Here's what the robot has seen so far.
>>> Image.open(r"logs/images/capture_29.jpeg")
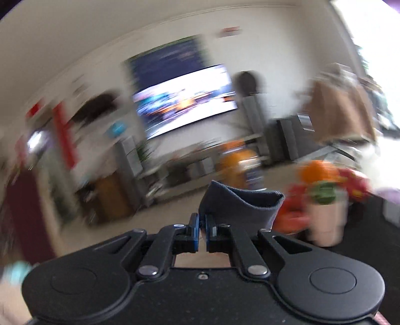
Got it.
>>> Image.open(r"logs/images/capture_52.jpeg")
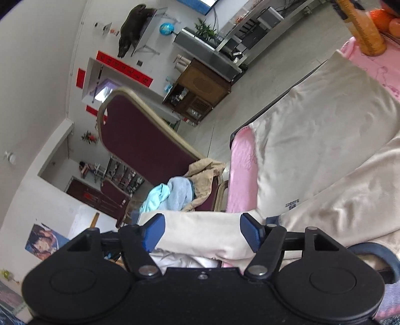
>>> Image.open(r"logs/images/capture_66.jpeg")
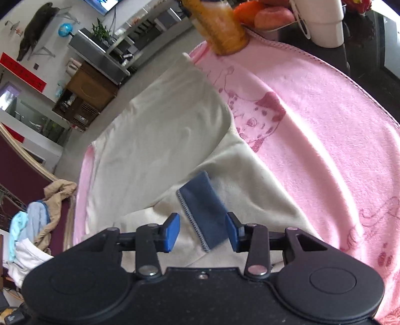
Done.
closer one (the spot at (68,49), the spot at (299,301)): The spot at (299,301)
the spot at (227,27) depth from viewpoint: 28 centimetres
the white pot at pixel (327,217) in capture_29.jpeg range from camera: 33 centimetres
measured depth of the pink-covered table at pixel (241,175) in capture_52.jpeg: 54 centimetres
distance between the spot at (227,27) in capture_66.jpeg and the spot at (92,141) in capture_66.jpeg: 204 centimetres
